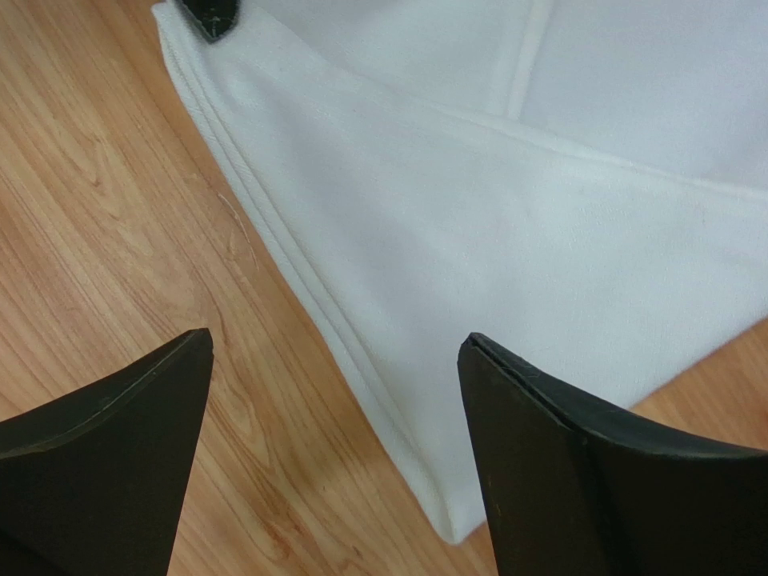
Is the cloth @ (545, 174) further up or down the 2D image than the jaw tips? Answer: Up
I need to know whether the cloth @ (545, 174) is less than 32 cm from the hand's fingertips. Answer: Yes
